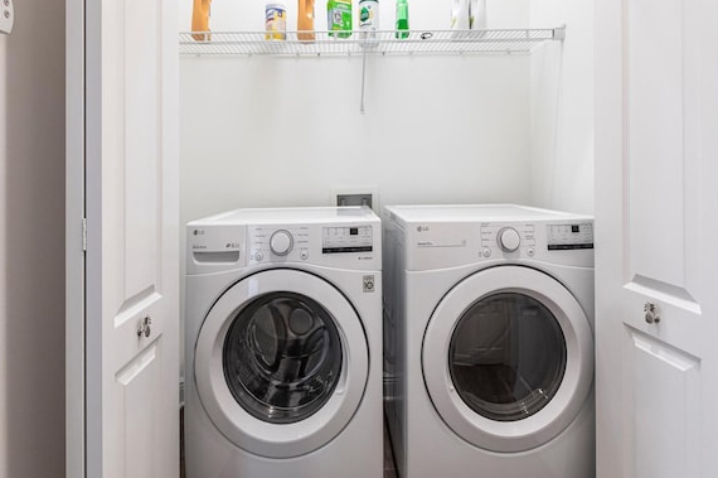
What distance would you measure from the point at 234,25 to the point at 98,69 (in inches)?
56.1

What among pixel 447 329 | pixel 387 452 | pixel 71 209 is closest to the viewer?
pixel 71 209

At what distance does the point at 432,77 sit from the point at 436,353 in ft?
4.33

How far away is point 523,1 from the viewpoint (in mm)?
2087

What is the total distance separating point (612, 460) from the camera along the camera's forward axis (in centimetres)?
120

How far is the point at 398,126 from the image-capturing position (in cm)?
208

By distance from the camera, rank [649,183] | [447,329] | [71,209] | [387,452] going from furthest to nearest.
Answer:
[387,452], [447,329], [649,183], [71,209]

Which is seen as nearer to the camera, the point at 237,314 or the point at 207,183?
the point at 237,314

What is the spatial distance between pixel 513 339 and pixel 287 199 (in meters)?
1.14

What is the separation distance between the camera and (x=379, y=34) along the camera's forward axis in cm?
196

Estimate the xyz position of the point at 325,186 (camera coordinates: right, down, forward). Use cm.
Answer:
(-15, -24, 208)

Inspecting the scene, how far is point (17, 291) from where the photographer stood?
0.81 m

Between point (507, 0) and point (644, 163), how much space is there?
1.38m

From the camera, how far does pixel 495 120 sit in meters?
2.11

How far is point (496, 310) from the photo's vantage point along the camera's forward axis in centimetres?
140

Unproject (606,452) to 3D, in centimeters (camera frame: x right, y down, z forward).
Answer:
(66, 57, 123)

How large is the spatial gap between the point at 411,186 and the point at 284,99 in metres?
0.70

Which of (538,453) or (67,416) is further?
(538,453)

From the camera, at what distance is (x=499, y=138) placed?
2.11m

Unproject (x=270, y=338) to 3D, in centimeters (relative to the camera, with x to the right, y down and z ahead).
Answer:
(-28, 31, 144)

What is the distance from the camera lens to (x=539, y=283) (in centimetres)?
132

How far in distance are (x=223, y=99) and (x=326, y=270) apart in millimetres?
1132

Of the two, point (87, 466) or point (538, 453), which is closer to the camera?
point (87, 466)
